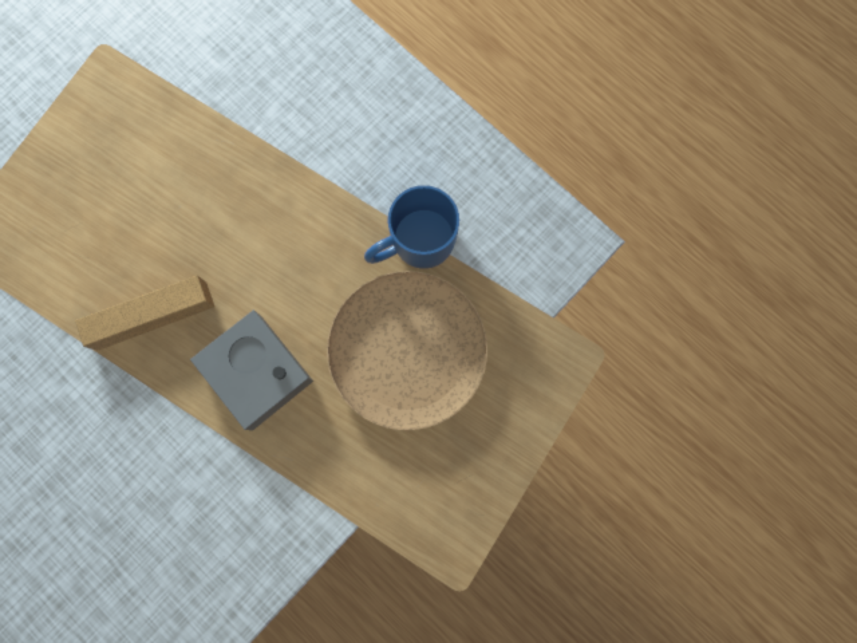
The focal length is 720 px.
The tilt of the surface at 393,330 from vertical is 90°.
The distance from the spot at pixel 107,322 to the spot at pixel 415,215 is 34.5 centimeters.
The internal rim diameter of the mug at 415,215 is 6.8 centimeters.
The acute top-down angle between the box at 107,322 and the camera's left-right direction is 21°.
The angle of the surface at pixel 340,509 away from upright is 86°.
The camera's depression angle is 80°.
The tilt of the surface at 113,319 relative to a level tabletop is 0°.
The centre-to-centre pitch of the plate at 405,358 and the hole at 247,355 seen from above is 16.4 centimeters.
